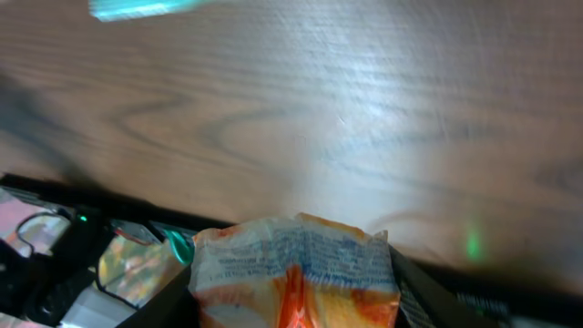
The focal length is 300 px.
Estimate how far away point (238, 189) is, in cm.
29.7
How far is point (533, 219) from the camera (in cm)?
21.0
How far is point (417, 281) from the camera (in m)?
0.07
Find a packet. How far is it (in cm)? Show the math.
Location: (296, 272)
Edges: (191, 270), (392, 270)
Apparent span = 392 - 191 = 201 px
Physical span ≈ 5.0 cm
Depth = focal length * physical span / apparent span = 300 * 5.0 / 201 = 7.5 cm
